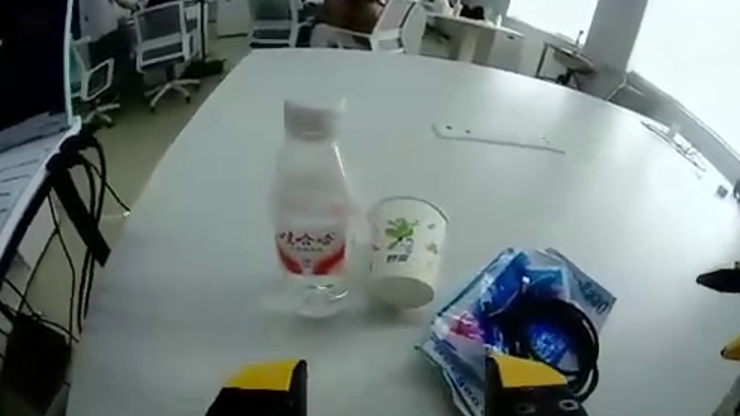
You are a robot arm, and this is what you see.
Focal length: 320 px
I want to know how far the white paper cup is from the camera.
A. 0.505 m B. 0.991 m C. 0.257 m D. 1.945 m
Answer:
C
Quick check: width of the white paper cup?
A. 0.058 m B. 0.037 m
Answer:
A
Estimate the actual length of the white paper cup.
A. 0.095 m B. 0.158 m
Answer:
A
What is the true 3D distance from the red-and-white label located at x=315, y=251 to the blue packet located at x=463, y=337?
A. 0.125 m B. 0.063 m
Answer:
A
